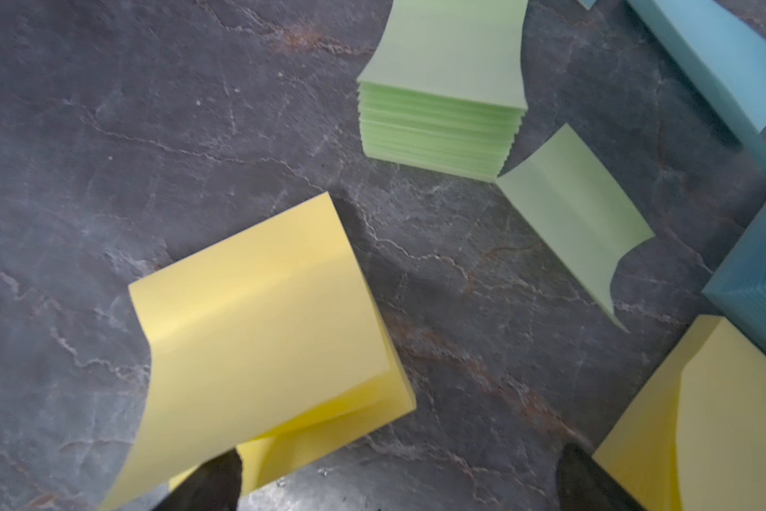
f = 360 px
Query: tool tip to the thin green page at (561, 188), distance please
Give it in centimeters. Tell me briefly.
Result: Looks like 11.1cm.
Query: What is the current distance between the fingertips and the curled yellow page at (722, 448), in centimeters? Tell me briefly.
Result: Estimated at 10.7cm.
